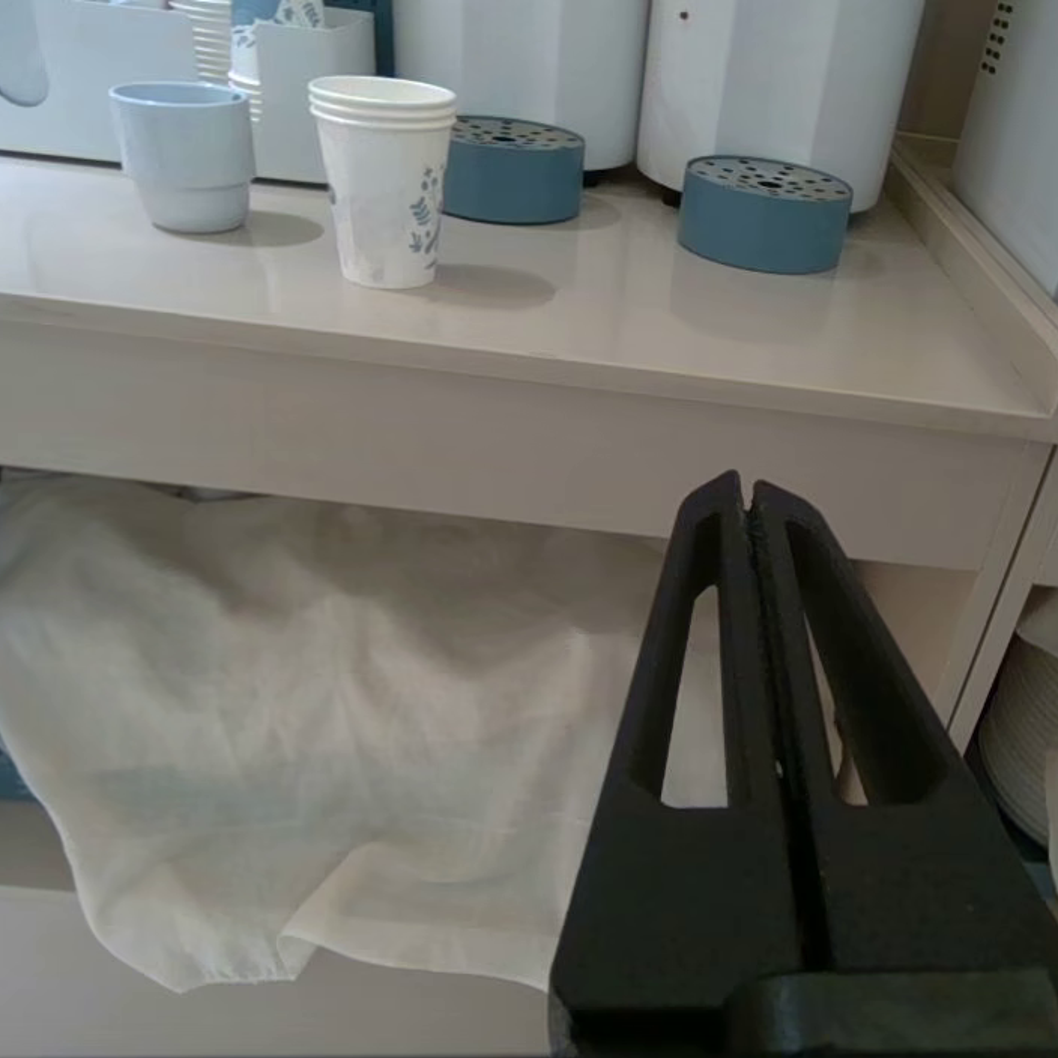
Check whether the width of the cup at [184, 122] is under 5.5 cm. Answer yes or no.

No

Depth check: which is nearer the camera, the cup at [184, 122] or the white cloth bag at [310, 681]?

cup

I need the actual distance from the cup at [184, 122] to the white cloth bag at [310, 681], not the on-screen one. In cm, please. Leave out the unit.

40.1

